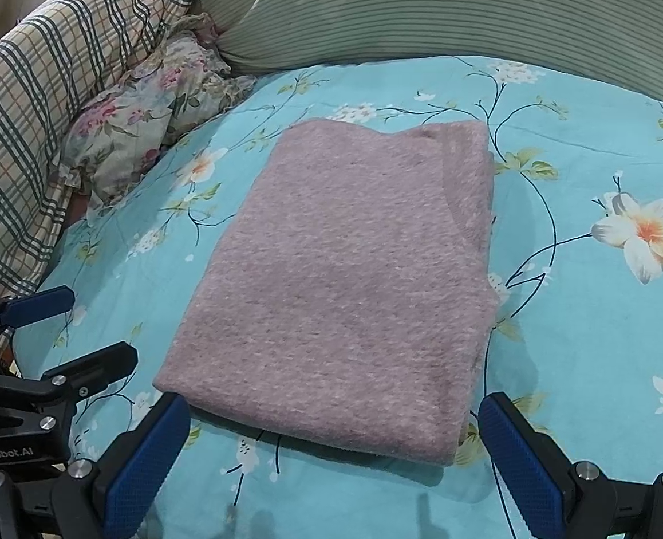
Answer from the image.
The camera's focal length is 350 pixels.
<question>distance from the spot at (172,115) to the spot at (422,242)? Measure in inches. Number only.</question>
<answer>23.6</answer>
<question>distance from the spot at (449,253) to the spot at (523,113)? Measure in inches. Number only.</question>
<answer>11.2</answer>
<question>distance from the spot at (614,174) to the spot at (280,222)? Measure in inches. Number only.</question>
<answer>13.7</answer>
